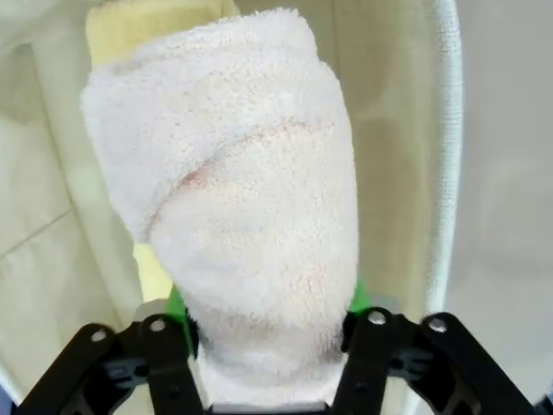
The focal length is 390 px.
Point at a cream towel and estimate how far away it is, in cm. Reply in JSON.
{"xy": [220, 128], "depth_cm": 9.8}
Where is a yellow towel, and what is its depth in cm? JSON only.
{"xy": [153, 13], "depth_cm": 16.4}
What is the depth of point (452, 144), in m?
0.12
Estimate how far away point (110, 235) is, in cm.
26.5
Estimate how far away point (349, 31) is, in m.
0.22
